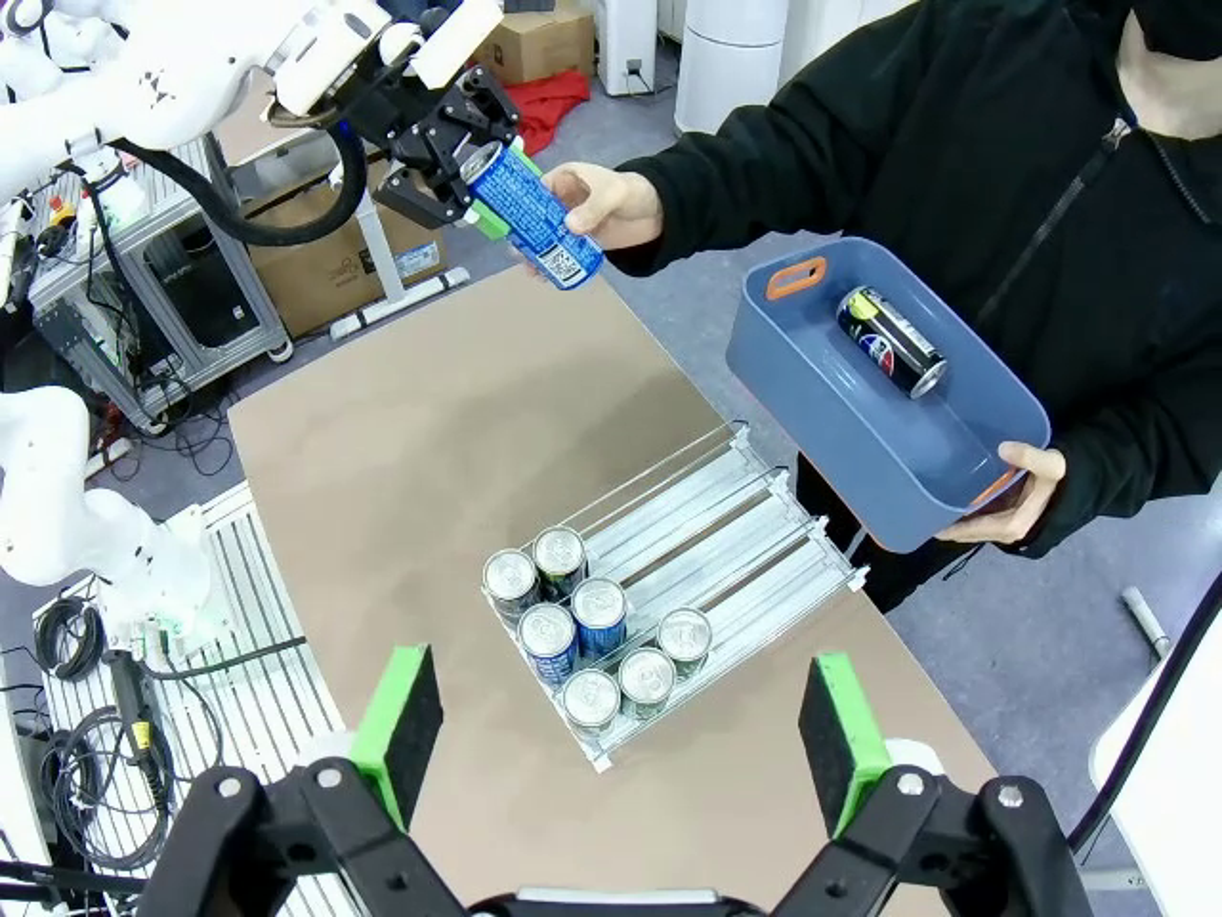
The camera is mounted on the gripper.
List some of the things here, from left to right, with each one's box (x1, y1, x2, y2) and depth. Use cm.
- cardboard box: [248, 162, 445, 336]; 196.1 cm
- cardboard box: [475, 0, 594, 84]; 242.8 cm
- silver-topped can: [483, 548, 540, 623]; 65.7 cm
- red cloth: [506, 69, 590, 157]; 255.7 cm
- silver-topped can: [533, 525, 588, 600]; 67.0 cm
- metal can rack: [538, 424, 867, 772]; 81.4 cm
- silver-topped can: [561, 669, 621, 737]; 58.5 cm
- silver-topped can: [619, 648, 676, 718]; 59.2 cm
- silver-topped can: [657, 608, 712, 680]; 61.3 cm
- white cylindrical container: [674, 0, 789, 132]; 202.1 cm
- black beverage can: [836, 287, 947, 399]; 61.8 cm

